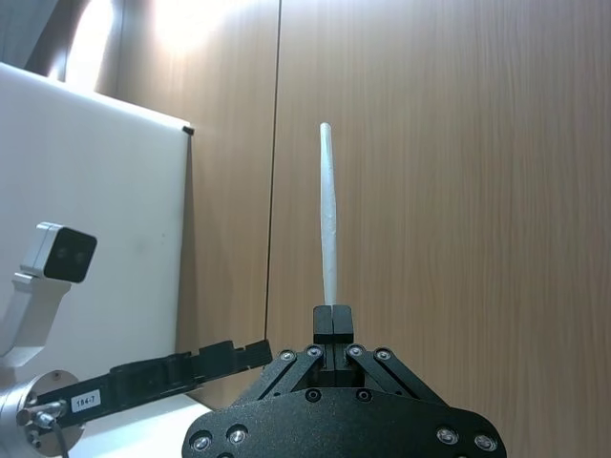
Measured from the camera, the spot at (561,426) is 15 inches away.
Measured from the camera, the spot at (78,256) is 12 inches away.
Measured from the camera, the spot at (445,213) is 19 inches away.
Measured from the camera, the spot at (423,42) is 21 inches away.
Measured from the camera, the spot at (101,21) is 67 inches away.
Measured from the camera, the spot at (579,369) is 15 inches away.
